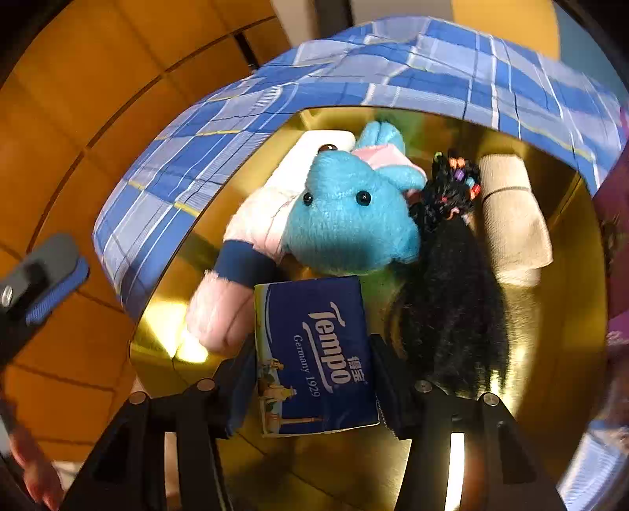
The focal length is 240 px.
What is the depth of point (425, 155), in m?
0.18
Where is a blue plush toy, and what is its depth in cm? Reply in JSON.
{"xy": [350, 222], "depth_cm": 11.6}
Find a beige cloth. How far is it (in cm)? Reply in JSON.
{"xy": [518, 240], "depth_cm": 10.4}
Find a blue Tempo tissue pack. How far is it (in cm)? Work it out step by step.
Position in the image: (315, 378)
Edges: (257, 362), (370, 351)
Size in pixels = √((370 - 257)² + (362 - 351)²) = 114 px
Real size ≈ 4.8 cm
Distance = focal length · real size / size in pixels = 240 · 4.8 / 114 = 10.1 cm
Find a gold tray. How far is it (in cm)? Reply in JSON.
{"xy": [260, 480], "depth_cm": 11.6}
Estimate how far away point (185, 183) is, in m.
0.31
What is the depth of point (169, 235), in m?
0.26
